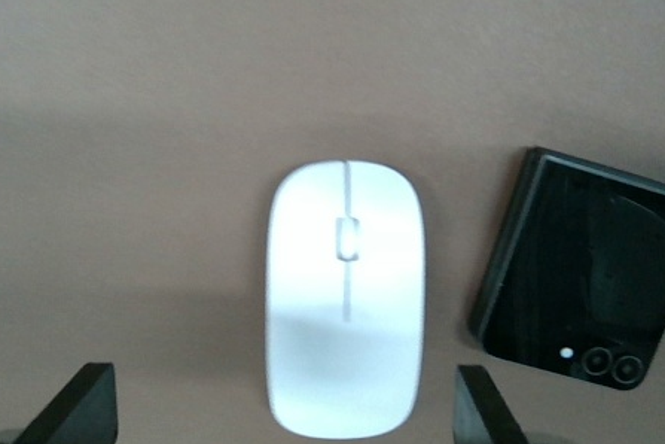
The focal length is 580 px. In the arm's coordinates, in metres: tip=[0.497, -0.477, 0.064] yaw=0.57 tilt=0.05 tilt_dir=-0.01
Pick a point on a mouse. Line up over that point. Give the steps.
Mouse: at (344, 228)
Going straight down, the gripper lands at: (288, 337)
Error right in the image ~ 0.021 m
Error up in the image ~ 0.040 m
Image right, in the arm's axes = (cos(yaw), sin(yaw)) = (cos(0.57), sin(0.57)) = (0.842, 0.540)
Image up, in the arm's axes = (-sin(yaw), cos(yaw)) = (-0.540, 0.842)
Move = error right * image right + error up * image up = 0.021 * (0.842, 0.540) + 0.040 * (-0.540, 0.842) = (-0.004, 0.045) m
New position = tip + move = (0.497, -0.477) + (-0.004, 0.045) = (0.493, -0.432) m
Distance to move = sqrt((-0.004)**2 + 0.045**2) = 0.045 m
Lined up before moving (within 0.02 m)? 0.045 >= 0.02, so no
